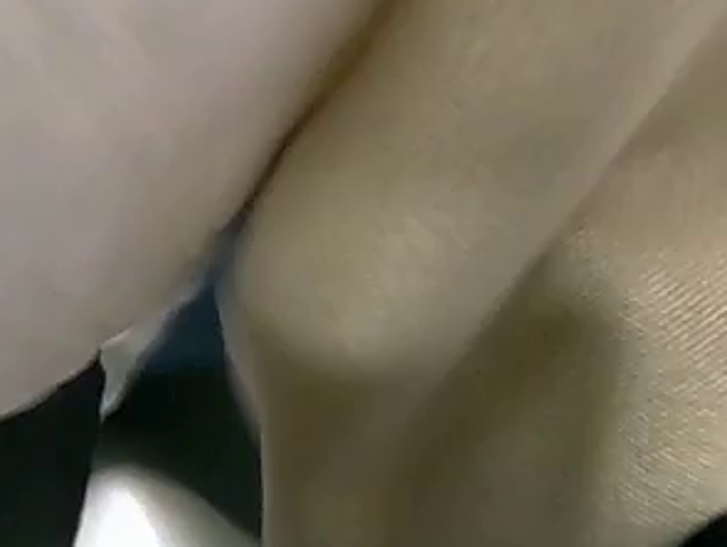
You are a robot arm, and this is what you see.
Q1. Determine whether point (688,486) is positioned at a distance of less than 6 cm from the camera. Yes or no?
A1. No.

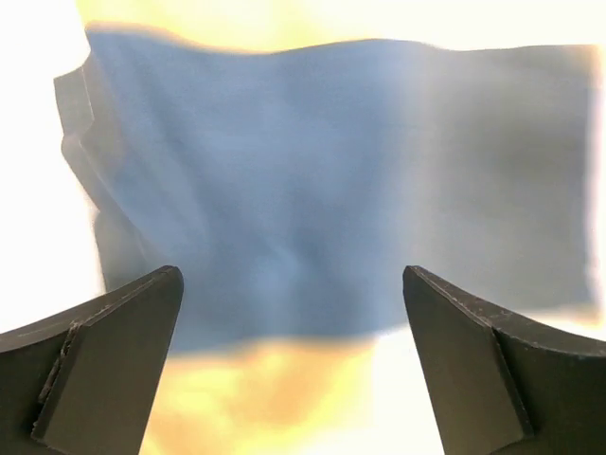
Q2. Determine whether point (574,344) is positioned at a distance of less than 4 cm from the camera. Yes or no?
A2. No.

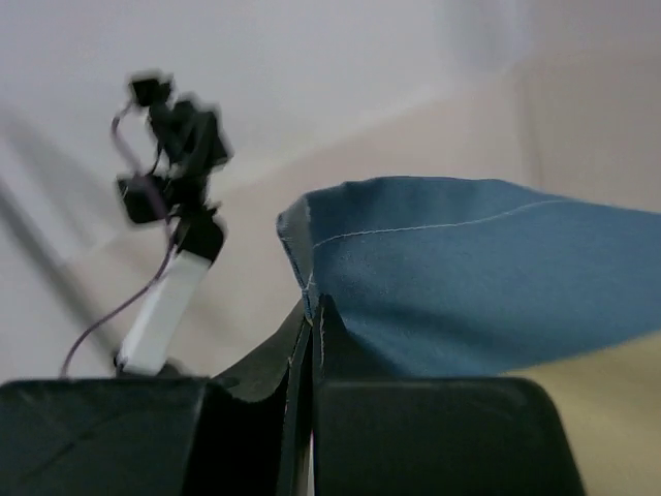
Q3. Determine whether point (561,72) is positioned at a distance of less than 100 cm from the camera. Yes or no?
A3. Yes.

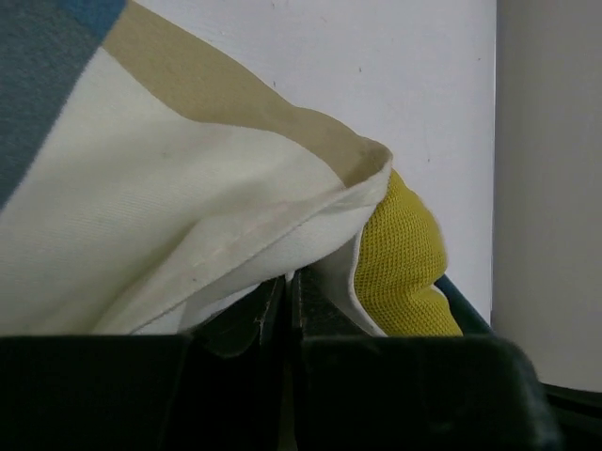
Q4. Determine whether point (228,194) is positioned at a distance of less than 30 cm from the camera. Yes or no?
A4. Yes.

